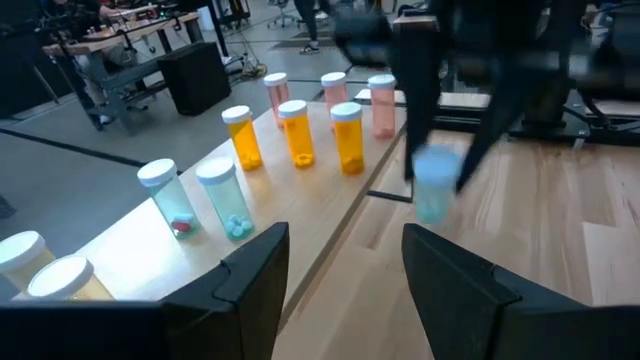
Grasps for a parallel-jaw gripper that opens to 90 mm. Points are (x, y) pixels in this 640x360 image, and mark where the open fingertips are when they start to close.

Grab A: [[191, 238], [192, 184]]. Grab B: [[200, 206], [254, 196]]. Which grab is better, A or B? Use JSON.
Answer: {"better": "B", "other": "slips"}

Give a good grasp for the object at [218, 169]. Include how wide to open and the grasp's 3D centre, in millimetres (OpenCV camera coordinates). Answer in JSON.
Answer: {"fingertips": [[201, 195], [258, 198]], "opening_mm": 50, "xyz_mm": [-71, 11, 247]}

